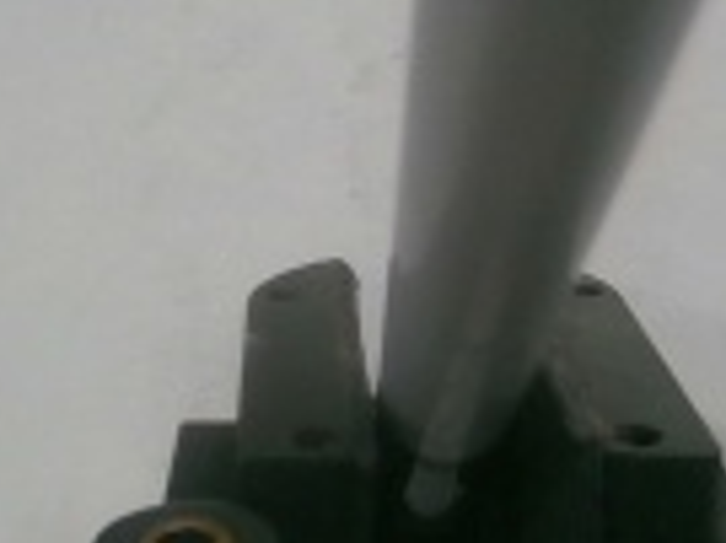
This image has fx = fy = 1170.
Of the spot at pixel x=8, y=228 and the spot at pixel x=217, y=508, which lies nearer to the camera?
the spot at pixel x=217, y=508
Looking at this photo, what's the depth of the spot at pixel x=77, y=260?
approximately 0.164 meters
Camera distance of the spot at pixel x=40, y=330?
approximately 0.161 meters
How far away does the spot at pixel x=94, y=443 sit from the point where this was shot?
approximately 0.148 meters
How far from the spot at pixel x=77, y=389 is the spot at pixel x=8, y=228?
approximately 0.034 meters
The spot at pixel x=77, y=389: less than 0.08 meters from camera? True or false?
false
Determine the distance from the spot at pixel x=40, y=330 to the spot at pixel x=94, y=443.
approximately 0.022 meters
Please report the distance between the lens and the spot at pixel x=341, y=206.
approximately 0.148 meters
